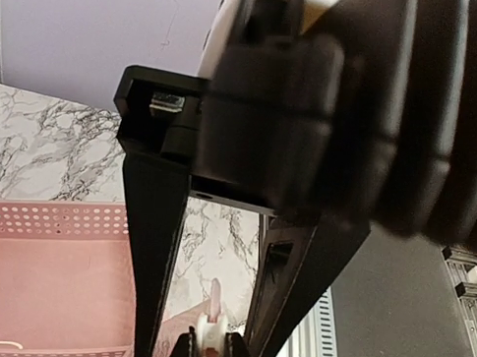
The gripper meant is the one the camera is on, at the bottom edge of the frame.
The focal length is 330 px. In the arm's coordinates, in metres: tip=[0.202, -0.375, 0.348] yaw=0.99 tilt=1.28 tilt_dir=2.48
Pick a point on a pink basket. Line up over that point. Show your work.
Pink basket: at (29, 279)
Where the gripper would land: (210, 346)
Gap right in the picture ≈ -0.174 m
Gap up in the picture ≈ 0.170 m
Picture right, in the arm's axes = (cos(yaw), sin(yaw)) = (cos(0.99), sin(0.99)) = (0.549, 0.836)
Picture up, in the arm's axes = (-sin(yaw), cos(yaw)) = (-0.836, 0.549)
Move = gap right × picture right + gap up × picture up = -0.174 × (0.549, 0.836) + 0.170 × (-0.836, 0.549) = (-0.238, -0.052) m
Goal = tip + move = (0.202, -0.375) + (-0.238, -0.052) = (-0.036, -0.427) m
Distance to move = √((-0.238)² + (-0.052)²) = 0.244 m
Lined up before moving (within 0.02 m)? 0.244 ≥ 0.02, so no
